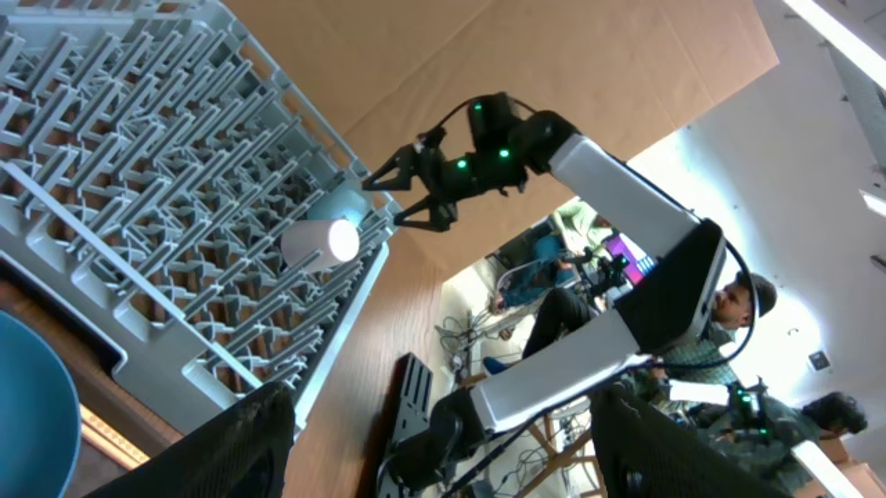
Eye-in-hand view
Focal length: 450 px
Please say if the light-blue cup @ (38, 393) is on the left or right of the tool.
left

How far ahead of your fingertips is the light-blue cup @ (38, 393), counting only the way the gripper faces?
approx. 16.4 cm

